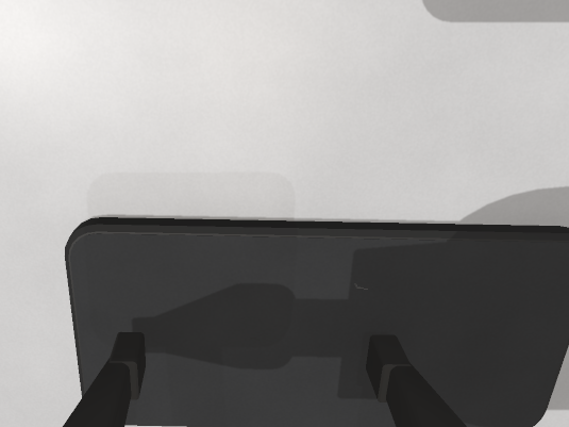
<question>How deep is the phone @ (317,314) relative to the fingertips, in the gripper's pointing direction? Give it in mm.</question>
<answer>6 mm</answer>
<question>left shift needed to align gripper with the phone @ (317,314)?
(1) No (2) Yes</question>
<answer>(1) No</answer>
